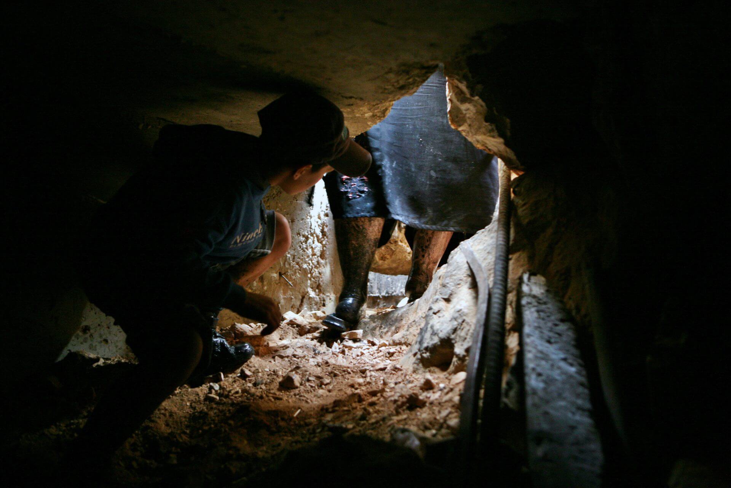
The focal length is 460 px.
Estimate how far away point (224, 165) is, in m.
1.016
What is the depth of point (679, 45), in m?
0.748
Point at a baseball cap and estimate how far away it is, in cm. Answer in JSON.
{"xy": [311, 132], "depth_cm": 107.7}
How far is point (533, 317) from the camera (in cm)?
88.0
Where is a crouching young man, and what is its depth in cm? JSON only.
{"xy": [198, 248], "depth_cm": 95.7}
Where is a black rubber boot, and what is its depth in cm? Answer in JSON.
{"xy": [228, 355], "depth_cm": 133.4}
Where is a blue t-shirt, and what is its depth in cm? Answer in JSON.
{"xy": [182, 220], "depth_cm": 93.5}
